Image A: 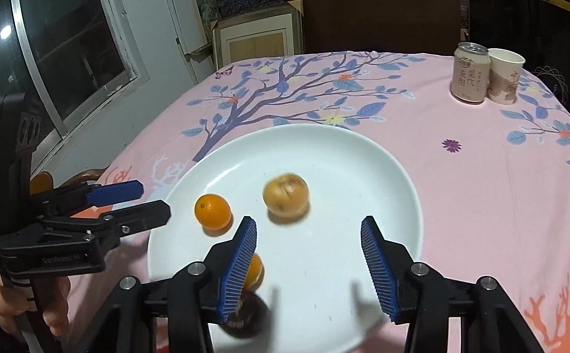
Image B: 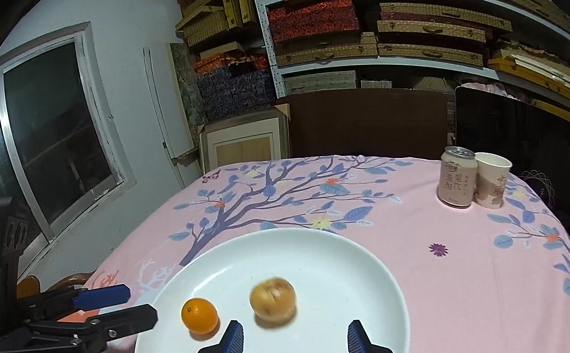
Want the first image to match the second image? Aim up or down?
up
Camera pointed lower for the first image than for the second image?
yes
